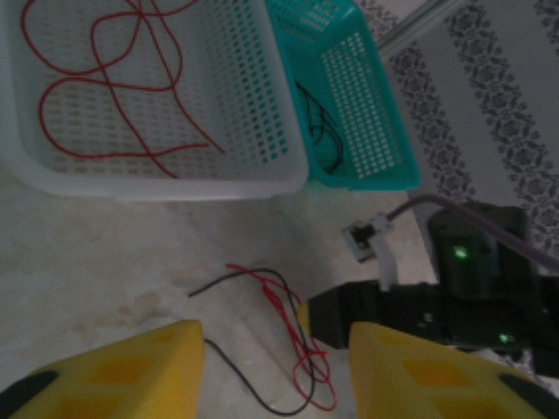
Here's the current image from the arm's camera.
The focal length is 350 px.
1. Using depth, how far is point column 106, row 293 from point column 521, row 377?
307mm
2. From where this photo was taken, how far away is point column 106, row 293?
299mm
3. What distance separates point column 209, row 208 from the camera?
396mm
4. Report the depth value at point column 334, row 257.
512mm
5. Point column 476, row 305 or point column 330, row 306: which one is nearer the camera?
point column 476, row 305
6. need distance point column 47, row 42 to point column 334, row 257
427mm
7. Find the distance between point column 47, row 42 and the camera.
325mm
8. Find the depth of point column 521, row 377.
63mm
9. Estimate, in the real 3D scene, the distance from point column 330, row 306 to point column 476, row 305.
124mm
